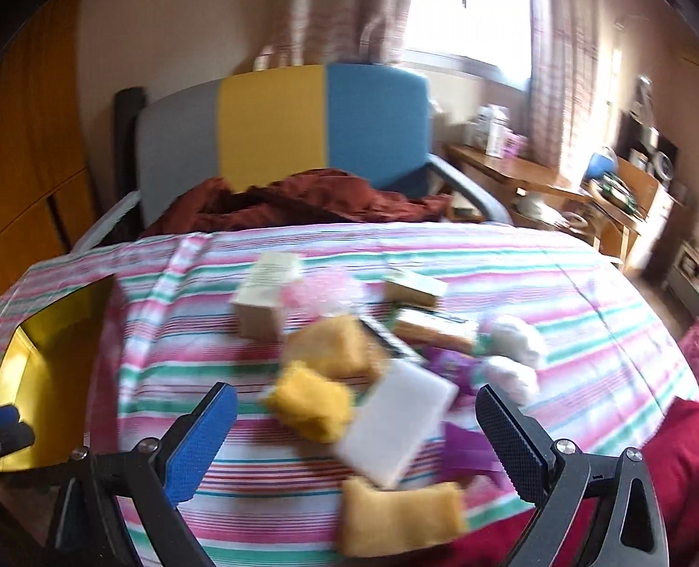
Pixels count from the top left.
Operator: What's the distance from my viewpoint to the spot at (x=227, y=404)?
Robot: 9.8 cm
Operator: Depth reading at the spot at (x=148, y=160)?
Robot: 83.2 cm
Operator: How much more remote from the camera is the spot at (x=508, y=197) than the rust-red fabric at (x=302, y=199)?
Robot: 27.3 cm
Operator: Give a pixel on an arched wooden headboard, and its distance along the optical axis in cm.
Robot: not in frame
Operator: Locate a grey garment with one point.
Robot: no grey garment in view
